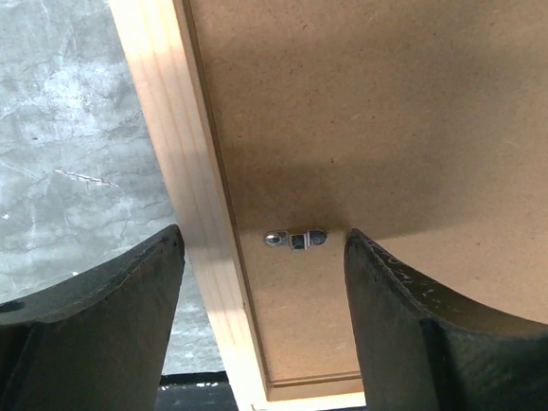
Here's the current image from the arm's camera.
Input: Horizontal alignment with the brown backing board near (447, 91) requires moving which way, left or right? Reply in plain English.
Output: Right for the brown backing board near (447, 91).
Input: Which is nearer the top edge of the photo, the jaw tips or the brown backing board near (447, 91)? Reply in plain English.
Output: The brown backing board near (447, 91) is nearer the top of the photo than the jaw tips.
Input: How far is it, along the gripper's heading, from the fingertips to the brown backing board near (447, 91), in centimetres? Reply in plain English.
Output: 2.3 cm along the approach axis.
